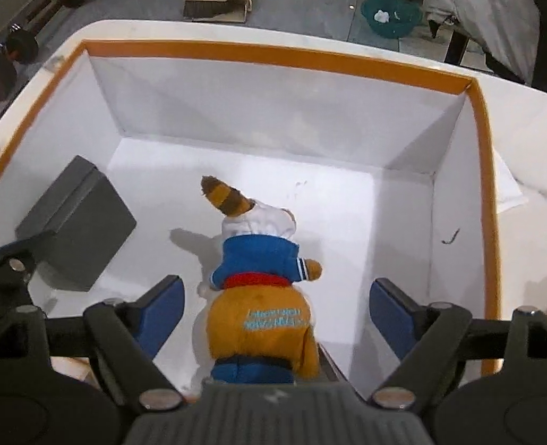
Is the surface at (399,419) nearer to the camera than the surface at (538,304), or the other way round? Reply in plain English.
Going with the surface at (399,419).
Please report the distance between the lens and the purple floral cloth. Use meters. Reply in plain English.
This photo doesn't show any purple floral cloth.
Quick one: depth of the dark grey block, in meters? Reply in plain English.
About 0.25m.
